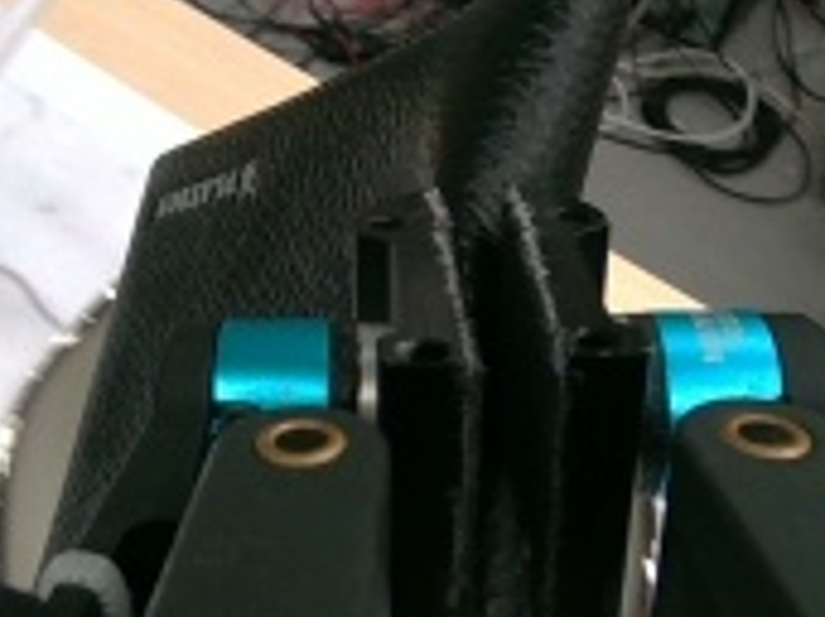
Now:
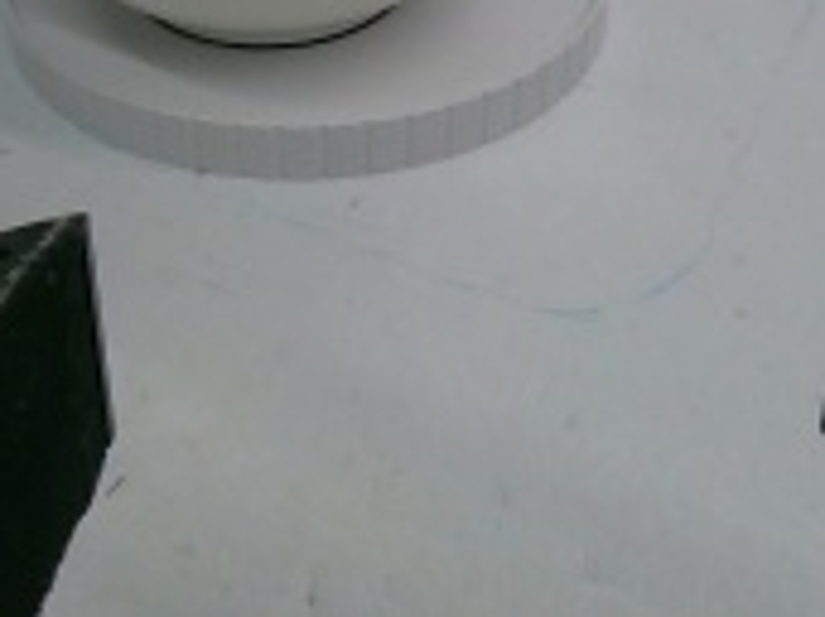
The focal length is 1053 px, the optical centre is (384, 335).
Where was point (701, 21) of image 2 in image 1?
out of view
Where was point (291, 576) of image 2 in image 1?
out of view
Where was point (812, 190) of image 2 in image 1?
out of view
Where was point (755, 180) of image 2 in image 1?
out of view
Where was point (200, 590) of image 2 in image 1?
out of view
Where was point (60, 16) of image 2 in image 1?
out of view
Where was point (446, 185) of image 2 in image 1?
out of view
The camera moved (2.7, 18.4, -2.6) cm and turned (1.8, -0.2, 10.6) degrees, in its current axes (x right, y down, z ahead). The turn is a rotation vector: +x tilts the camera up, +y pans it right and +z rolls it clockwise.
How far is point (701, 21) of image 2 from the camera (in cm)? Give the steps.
Match in image 1: out of view, so can't triangulate
Depth ≈ 29.1 cm
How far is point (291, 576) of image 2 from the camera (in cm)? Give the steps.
Match in image 1: out of view, so can't triangulate
Depth ≈ 17.7 cm
